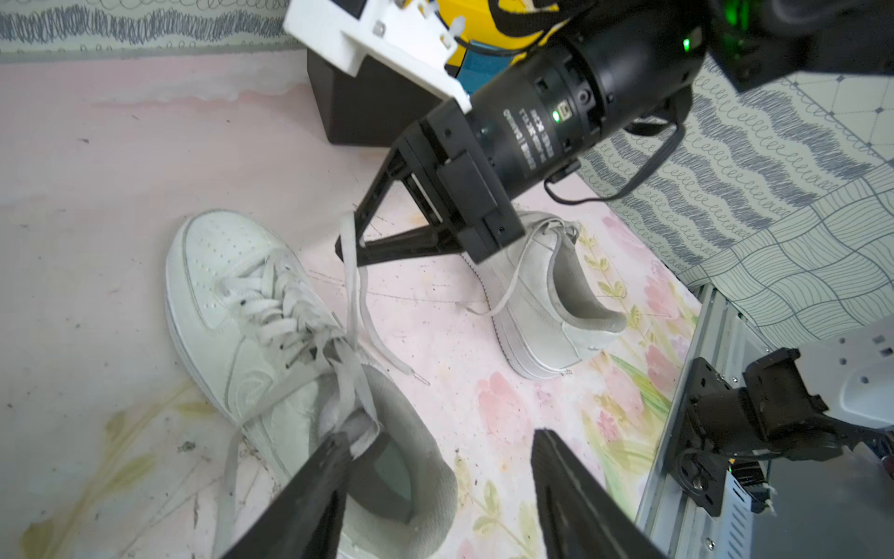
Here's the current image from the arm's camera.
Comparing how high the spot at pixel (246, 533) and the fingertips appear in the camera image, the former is lower.
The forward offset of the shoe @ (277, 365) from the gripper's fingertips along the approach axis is 8.0 cm.
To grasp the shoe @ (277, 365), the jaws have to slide left.
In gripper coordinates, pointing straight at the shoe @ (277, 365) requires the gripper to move down.
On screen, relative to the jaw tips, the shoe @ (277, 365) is higher.
